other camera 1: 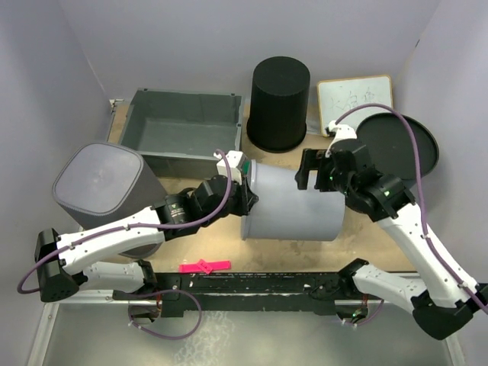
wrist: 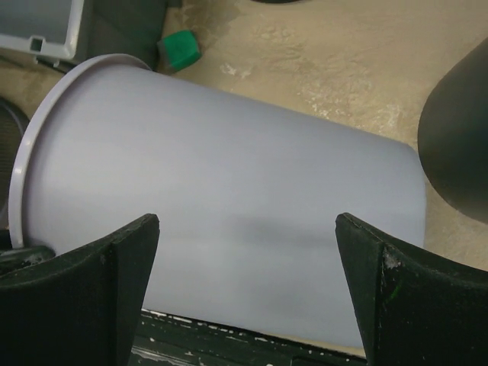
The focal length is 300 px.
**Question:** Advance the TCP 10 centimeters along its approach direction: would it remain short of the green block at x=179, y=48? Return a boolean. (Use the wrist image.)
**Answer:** True

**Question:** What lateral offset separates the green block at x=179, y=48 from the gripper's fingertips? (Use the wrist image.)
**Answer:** Left: 9.3 centimeters.

